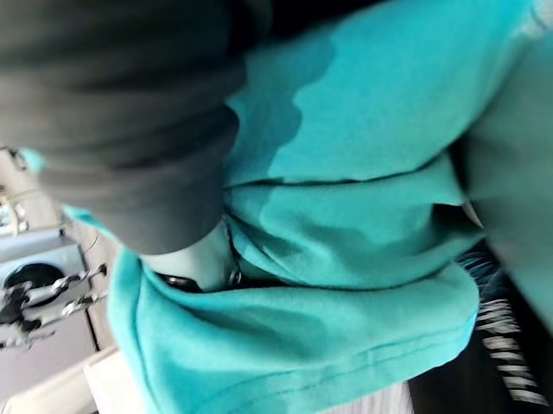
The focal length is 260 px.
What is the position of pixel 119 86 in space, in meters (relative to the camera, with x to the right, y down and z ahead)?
(-0.055, -0.048, 0.095)

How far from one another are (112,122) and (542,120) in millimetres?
206

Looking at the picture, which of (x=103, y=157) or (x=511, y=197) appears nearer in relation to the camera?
(x=103, y=157)

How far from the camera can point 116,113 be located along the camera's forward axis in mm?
100

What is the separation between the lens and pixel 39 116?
99mm

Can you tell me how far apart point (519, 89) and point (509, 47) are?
22 millimetres

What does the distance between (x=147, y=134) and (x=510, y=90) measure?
18.2 centimetres

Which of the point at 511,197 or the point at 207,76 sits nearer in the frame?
the point at 207,76

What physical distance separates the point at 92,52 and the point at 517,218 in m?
0.240

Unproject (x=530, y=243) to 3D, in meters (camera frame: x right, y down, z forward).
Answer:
(0.172, 0.017, 0.169)

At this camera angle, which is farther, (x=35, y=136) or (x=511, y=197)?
(x=511, y=197)

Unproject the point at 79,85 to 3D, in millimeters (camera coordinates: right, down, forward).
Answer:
(-68, -47, 93)

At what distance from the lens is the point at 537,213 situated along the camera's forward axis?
15.9cm

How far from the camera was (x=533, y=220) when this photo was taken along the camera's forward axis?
16.2 cm

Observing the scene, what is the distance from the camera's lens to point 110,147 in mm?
109

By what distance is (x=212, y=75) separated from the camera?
0.111 meters

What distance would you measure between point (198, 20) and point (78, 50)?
4.3cm

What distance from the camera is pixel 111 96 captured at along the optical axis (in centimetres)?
9.6

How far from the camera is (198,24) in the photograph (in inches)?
3.89

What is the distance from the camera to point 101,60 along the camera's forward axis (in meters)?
0.089
